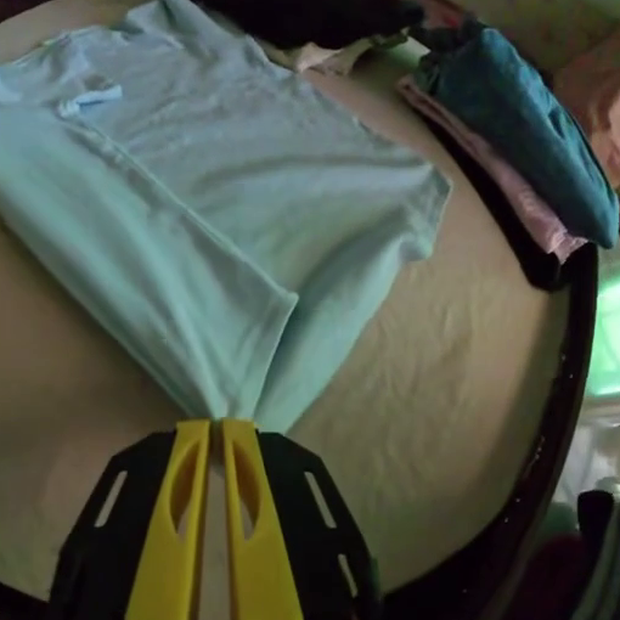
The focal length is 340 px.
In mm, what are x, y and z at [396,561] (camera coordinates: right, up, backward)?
(77, -175, -209)

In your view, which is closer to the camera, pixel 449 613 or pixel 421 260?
pixel 449 613

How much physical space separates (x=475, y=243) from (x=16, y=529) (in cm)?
47.4

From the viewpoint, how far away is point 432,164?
386 mm

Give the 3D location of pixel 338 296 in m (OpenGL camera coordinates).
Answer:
(0.020, 0.010, -0.252)

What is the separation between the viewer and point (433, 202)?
14.05 inches

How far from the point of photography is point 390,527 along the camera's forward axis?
0.709 feet

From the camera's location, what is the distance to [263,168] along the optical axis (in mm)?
298

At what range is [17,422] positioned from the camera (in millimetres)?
158

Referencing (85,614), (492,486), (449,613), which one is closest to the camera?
(85,614)

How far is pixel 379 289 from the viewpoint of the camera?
0.895 feet

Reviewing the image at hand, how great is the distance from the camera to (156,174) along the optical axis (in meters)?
0.263

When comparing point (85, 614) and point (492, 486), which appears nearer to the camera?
point (85, 614)

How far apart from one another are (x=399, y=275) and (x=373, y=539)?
208 millimetres

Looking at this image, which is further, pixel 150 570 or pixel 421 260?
pixel 421 260

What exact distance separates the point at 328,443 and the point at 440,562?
144mm

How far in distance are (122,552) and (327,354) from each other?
0.190 metres

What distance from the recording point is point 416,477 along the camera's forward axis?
0.237 m

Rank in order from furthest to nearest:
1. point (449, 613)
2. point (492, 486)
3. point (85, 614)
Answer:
point (492, 486) > point (449, 613) > point (85, 614)

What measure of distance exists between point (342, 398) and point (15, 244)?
272 mm

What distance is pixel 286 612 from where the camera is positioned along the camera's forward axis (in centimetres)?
4.7

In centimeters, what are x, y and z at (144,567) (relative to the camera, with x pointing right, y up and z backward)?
(-3.2, -5.0, -4.9)

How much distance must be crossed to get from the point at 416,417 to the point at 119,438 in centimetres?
21.5
